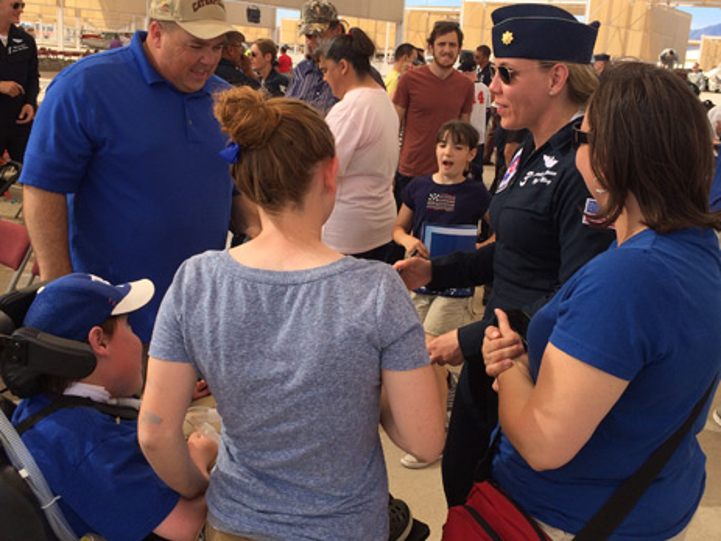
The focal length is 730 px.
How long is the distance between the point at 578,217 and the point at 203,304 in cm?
98

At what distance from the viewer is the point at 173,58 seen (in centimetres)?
226

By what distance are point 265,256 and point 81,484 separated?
0.60 meters

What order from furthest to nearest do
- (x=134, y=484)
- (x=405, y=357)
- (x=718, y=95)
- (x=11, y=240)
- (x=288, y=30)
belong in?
(x=288, y=30), (x=718, y=95), (x=11, y=240), (x=134, y=484), (x=405, y=357)

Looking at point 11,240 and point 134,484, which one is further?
point 11,240

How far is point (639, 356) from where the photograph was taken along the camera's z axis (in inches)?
46.5

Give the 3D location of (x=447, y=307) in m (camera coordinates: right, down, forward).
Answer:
(0.44, 0.19, 3.64)

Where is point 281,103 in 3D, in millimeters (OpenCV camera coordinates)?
(-140, -294, 1294)

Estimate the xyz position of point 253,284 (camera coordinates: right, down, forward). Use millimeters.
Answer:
(-180, 23, 1230)

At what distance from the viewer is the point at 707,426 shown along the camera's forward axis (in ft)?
12.7

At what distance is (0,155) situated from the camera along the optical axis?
616 centimetres

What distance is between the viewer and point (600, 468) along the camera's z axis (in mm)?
1333

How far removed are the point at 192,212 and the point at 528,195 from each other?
43.8 inches

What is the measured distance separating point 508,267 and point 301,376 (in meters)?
0.96

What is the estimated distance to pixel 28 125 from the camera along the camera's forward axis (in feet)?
20.6

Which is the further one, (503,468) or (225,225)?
(225,225)

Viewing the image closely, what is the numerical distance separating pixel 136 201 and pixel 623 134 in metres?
1.56

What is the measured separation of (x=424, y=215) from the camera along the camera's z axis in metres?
3.81

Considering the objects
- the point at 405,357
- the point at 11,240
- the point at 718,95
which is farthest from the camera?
the point at 718,95

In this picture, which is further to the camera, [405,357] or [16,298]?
[16,298]

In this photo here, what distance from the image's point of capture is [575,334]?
1201 mm

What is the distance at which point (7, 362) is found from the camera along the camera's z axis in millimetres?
1472

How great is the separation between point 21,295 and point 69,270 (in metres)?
0.69
